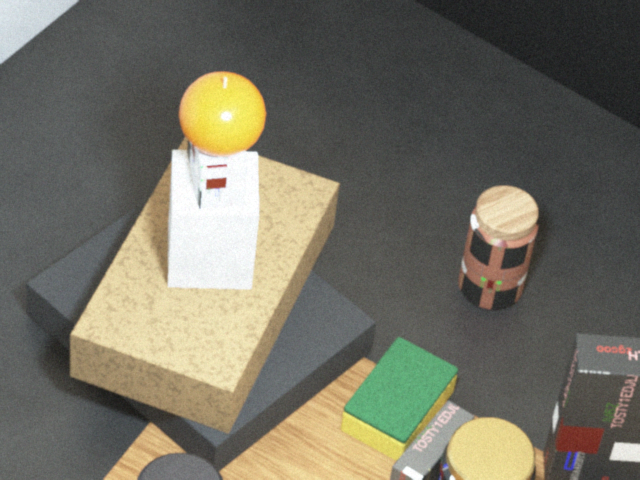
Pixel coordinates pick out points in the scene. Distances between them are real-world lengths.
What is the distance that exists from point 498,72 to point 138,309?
1.829 feet

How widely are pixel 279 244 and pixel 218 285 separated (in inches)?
3.00

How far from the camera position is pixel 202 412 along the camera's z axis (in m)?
2.025

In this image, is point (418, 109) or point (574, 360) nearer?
point (574, 360)

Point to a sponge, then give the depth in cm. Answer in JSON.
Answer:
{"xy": [398, 398], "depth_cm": 208.8}

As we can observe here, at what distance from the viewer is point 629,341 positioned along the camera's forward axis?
77.60 inches

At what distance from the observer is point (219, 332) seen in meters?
2.027

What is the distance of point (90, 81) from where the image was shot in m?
2.355

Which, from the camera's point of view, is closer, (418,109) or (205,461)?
(205,461)

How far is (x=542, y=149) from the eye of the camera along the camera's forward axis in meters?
2.348

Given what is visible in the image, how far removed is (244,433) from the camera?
2.054 metres

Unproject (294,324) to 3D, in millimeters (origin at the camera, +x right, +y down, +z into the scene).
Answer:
(-23, 76, 2118)

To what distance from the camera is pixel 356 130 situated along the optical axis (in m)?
2.343

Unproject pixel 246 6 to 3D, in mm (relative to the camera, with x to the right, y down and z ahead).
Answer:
(-76, -242, 2442)

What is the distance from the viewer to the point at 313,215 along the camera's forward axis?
6.960 ft

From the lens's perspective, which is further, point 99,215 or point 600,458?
point 99,215

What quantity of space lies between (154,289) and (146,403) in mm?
99

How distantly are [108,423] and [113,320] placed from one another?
0.373 ft
